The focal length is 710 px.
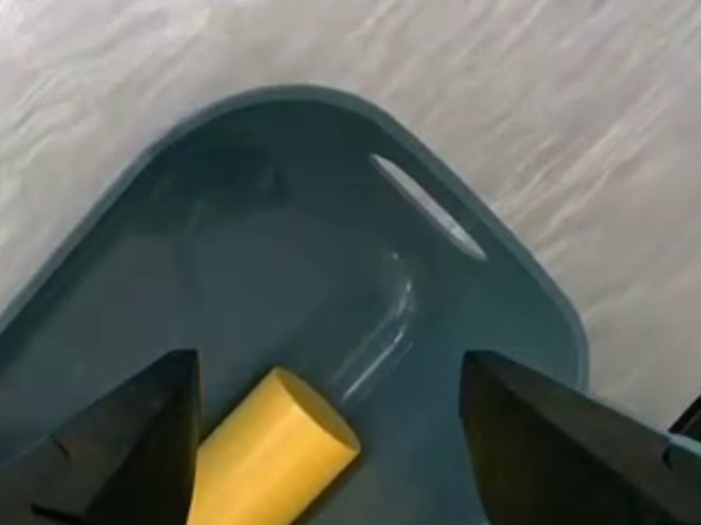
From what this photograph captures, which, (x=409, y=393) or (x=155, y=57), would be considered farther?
(x=409, y=393)

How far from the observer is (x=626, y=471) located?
0.071 meters

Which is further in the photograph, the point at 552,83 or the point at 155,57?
the point at 552,83

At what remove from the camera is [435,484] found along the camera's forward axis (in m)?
0.171

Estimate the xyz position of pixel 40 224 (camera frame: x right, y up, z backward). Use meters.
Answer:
(-0.076, 0.009, -0.162)

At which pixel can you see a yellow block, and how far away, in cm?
(250, 493), 16.9 cm

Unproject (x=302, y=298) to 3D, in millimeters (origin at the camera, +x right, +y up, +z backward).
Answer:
(-13, -10, -189)

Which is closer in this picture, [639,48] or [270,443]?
[270,443]

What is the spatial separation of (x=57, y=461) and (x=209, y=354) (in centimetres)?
12.0

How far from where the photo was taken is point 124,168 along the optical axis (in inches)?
6.47

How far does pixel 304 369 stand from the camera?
0.638 feet

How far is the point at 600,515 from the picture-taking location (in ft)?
0.240

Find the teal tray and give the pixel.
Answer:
(500, 274)

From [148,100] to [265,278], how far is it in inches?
2.14

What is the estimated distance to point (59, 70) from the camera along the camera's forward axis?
0.500ft

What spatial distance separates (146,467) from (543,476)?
0.147 ft

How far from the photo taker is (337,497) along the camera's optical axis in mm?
183

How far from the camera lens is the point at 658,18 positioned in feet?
0.655

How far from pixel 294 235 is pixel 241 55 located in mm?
47
